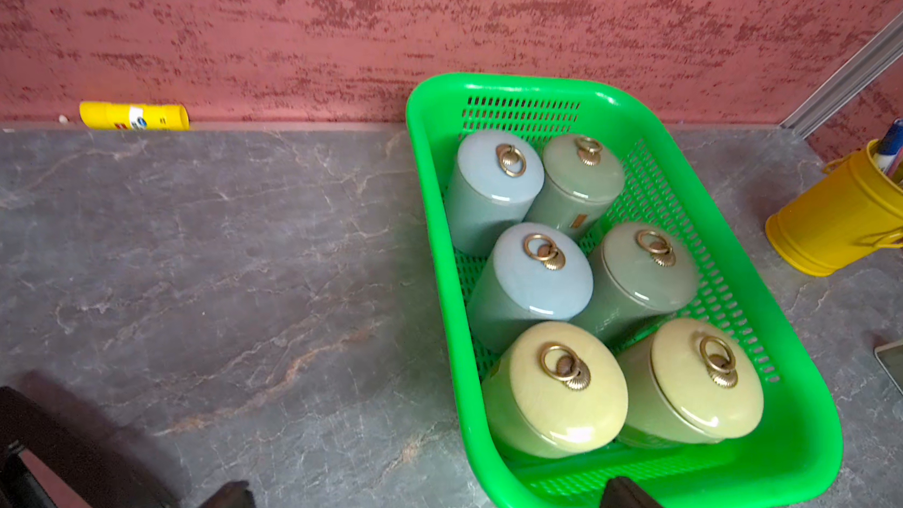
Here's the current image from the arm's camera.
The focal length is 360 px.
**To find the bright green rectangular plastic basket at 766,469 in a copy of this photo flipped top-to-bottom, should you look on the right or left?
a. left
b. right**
b

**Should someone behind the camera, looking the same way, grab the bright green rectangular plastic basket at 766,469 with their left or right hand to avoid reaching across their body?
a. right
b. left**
a

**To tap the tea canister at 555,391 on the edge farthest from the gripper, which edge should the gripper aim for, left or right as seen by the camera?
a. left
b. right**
b

